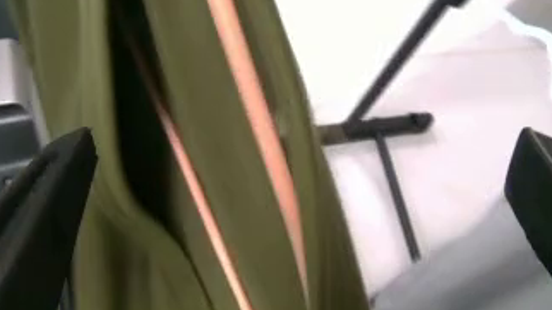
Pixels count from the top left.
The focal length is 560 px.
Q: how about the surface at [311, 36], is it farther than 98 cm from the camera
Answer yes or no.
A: yes
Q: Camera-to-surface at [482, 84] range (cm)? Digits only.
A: 133
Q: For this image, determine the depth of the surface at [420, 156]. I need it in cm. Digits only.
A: 122
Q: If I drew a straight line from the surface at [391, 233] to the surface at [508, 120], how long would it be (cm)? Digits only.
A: 43
